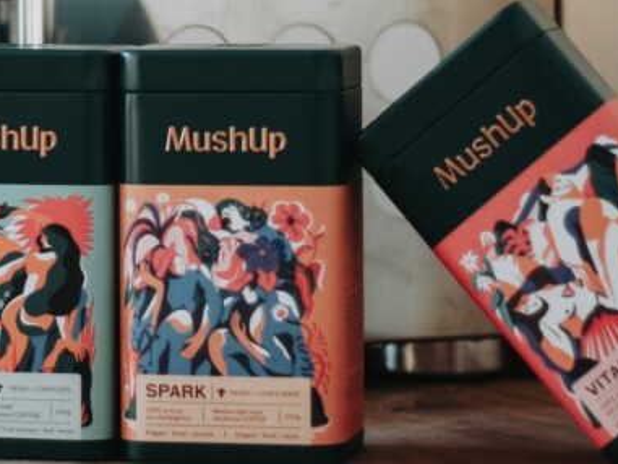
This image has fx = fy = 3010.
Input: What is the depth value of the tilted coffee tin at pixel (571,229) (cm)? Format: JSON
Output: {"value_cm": 110.5}
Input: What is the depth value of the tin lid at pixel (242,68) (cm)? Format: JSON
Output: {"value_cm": 111.9}
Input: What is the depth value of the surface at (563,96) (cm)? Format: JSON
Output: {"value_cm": 110.3}
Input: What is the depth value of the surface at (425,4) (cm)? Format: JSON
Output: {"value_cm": 130.6}
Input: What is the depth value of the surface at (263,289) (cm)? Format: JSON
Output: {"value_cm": 111.7}
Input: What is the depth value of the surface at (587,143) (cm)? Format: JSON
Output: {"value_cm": 110.2}
